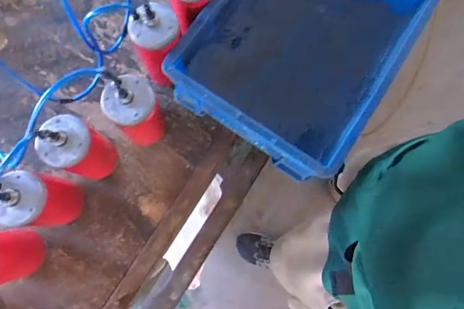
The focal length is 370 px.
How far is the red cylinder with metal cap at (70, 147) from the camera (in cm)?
58.1
